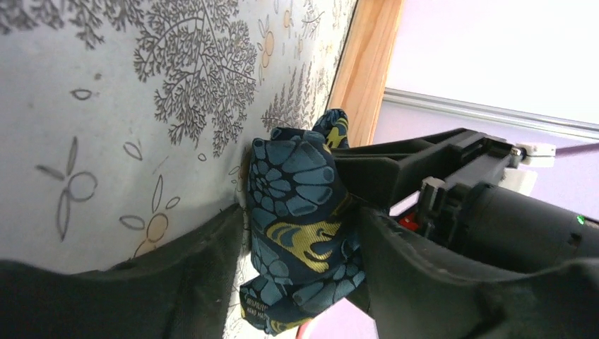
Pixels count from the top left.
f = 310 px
* **true distance the spot at [536, 289] to the spot at [313, 73]:** 0.215 meters
* **est. distance the spot at [355, 244] to the spot at [357, 14]:** 0.286 meters
* **the spot at [536, 289] depth estimate:** 0.039 meters
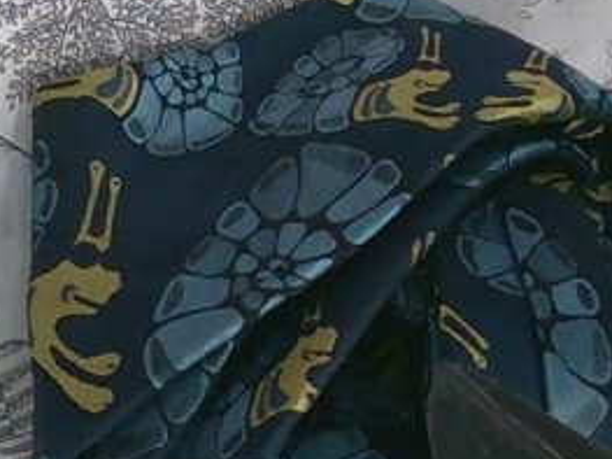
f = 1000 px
* **true distance the spot at [452, 434] to the spot at [201, 436]:** 0.067 meters
* **est. distance the spot at [194, 285] to the spot at [424, 106]:** 0.061 meters
* **the spot at [201, 436] depth estimate:** 0.193 meters
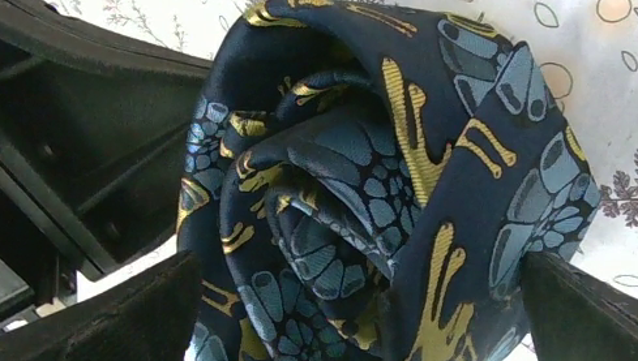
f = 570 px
* **true distance the spot at [138, 239] to the spot at [212, 43]:** 0.100 meters
* **est. distance the spot at [536, 287] to the spot at [516, 226]:** 0.019 meters
* **the spot at [516, 226] depth estimate:** 0.125 meters
